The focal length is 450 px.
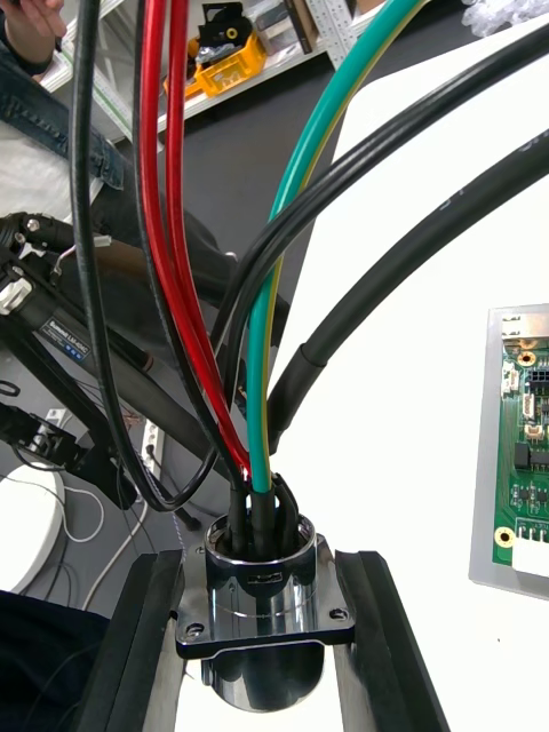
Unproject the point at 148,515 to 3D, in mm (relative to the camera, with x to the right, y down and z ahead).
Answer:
(-419, 518, 1531)

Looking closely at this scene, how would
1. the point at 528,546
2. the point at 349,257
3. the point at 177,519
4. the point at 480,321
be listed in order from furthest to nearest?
the point at 177,519 → the point at 349,257 → the point at 480,321 → the point at 528,546

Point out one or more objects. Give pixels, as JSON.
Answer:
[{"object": "harness", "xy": [260, 378]}]

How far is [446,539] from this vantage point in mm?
364

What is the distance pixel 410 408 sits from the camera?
17.22 inches

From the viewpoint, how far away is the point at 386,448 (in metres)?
0.43

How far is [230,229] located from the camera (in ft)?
6.94

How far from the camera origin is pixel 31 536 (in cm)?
166.5

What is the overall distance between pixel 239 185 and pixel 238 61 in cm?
71.7

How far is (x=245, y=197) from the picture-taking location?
218.5 centimetres

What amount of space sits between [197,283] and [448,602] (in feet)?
2.12

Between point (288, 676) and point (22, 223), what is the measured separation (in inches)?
22.61

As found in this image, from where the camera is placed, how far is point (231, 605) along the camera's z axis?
8.7 cm

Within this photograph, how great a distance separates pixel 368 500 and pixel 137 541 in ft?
4.26

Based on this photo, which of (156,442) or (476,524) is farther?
(156,442)

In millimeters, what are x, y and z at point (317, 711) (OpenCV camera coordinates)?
(37, 276, 351)

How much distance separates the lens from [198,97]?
9.017 feet

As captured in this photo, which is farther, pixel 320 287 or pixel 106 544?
pixel 106 544
